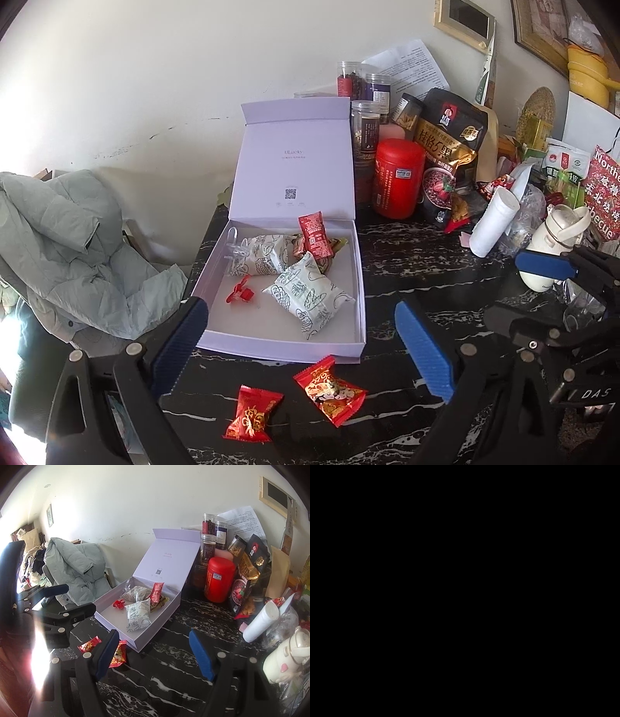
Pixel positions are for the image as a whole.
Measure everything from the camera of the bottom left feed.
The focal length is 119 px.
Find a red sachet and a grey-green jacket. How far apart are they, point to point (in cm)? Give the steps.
Red sachet: at (157, 591), depth ≈ 38.4 cm
Grey-green jacket: at (75, 567), depth ≈ 69.4 cm
Offset across the image ≈ 60.1 cm
Depth offset = 69.4 − 38.4 = 31.0 cm
Straight-line distance = √(offset across the image² + depth offset²) = √(60.1² + 31.0²) = 67.6 cm
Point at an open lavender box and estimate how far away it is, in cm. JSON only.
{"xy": [160, 618], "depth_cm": 32.4}
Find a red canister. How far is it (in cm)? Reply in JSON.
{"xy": [220, 579], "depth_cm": 34.6}
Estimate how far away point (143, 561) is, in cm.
49.6
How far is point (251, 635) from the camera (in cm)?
24.8
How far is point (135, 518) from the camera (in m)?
0.59
